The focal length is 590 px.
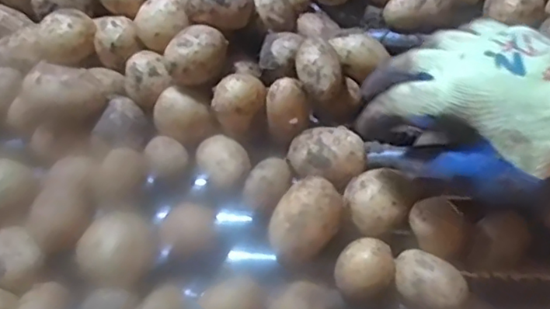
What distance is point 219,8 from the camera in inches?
17.90

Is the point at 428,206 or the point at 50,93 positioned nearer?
the point at 428,206

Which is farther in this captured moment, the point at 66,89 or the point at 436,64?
the point at 66,89

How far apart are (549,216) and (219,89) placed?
0.256 meters

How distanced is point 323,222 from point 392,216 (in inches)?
1.92

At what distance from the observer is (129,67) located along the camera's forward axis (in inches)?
18.58

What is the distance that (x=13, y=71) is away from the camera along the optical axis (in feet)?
1.640

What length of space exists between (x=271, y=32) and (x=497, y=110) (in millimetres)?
228

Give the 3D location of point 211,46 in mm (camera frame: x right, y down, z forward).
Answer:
(-48, -82, 448)

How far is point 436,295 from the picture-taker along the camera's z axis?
1.261 ft

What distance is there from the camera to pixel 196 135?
0.463 meters

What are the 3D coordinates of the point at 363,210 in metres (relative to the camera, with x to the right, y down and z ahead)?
(0.063, 0.040, 0.417)

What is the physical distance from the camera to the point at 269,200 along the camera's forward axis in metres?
0.442

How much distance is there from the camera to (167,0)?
46.8 cm

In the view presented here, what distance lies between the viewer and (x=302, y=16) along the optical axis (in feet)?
1.678

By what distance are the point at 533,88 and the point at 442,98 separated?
4.7 cm

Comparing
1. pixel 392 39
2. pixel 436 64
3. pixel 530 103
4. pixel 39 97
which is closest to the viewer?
pixel 530 103

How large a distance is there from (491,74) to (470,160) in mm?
49

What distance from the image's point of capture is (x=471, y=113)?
0.314 m

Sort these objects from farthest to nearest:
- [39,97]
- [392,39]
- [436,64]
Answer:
[392,39], [39,97], [436,64]

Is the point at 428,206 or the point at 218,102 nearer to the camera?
the point at 428,206

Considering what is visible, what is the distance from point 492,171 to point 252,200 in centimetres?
18.4

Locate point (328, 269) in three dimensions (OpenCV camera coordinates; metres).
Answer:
(0.039, 0.083, 0.423)
